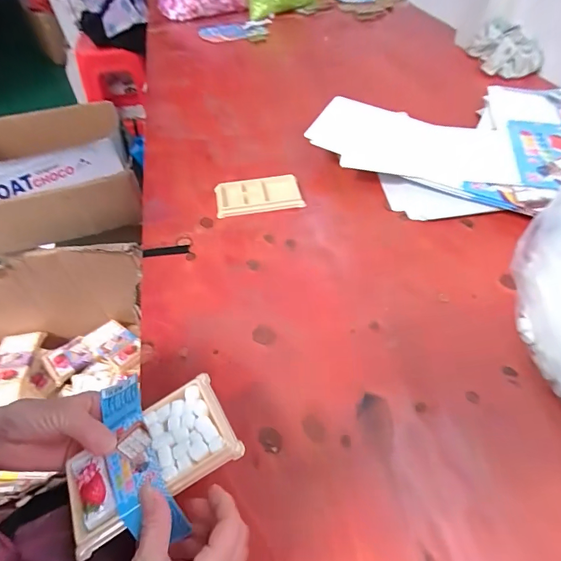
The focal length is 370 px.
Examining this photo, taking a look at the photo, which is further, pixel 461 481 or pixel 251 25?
pixel 251 25

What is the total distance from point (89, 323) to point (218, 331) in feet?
1.58

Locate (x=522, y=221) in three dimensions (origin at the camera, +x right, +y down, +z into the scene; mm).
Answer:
(342, -82, 534)

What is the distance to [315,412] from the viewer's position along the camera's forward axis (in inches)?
14.72

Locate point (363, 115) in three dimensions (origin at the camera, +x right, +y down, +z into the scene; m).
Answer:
(0.150, -0.298, 0.692)

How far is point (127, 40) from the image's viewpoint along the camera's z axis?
70.39 inches

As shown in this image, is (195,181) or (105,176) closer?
(195,181)

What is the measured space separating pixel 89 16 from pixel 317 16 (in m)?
1.18

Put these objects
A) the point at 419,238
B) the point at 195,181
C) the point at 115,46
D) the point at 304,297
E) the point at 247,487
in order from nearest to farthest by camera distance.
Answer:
1. the point at 247,487
2. the point at 304,297
3. the point at 419,238
4. the point at 195,181
5. the point at 115,46

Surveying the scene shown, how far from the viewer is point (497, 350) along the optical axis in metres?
0.42

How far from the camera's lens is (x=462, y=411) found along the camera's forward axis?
376 millimetres

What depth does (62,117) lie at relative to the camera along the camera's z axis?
1.47m

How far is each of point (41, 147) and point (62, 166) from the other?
0.590 feet

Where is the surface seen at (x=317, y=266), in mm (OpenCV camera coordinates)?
(50, -18, 509)

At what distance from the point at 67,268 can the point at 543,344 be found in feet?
2.44

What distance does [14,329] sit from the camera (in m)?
0.77

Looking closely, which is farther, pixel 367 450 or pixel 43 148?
pixel 43 148

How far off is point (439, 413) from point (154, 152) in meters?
0.68

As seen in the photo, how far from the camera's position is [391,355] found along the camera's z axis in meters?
0.42

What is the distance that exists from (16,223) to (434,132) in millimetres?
1394

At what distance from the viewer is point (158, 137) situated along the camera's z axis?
30.87 inches

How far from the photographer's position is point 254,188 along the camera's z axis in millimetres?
631

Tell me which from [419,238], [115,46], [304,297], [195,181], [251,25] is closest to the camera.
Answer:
[304,297]
